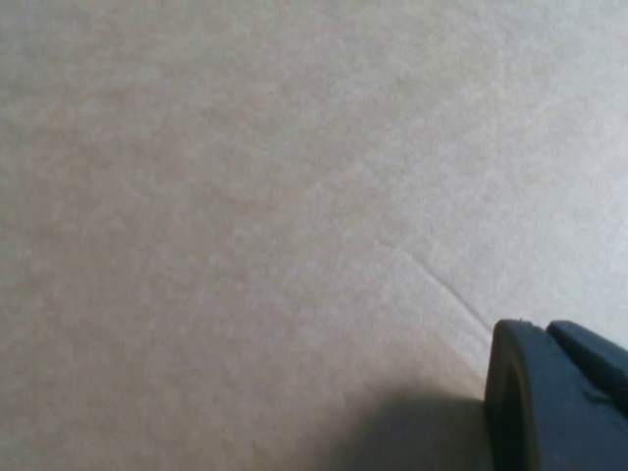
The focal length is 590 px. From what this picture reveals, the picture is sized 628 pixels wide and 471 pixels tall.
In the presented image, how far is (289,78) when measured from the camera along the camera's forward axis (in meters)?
0.154

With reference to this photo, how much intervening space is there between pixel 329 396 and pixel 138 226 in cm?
5.4

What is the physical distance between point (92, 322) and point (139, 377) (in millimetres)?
15

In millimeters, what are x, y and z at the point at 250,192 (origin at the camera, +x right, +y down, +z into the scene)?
(-13, -12, 138)

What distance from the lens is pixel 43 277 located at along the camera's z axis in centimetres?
12.0

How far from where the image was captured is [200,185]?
0.136 metres

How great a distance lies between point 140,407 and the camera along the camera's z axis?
0.114m

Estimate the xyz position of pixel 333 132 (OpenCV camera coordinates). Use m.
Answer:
(0.006, -0.028, 0.150)

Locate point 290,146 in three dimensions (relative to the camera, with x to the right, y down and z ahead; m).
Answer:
(-0.004, -0.024, 0.145)

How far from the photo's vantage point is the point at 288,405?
4.73 inches

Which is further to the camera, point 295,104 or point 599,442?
point 295,104

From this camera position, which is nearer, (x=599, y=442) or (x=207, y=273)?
(x=599, y=442)

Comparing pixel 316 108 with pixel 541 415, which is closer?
pixel 541 415

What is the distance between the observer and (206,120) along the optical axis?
0.468 feet

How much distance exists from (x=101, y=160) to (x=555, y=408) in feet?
0.337

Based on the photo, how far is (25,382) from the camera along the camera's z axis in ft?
0.364

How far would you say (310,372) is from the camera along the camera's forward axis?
0.407 feet

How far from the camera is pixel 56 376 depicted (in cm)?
11.3

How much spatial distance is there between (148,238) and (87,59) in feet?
0.159

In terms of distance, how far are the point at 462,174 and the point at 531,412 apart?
3.30 inches

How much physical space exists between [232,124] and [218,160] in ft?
0.036
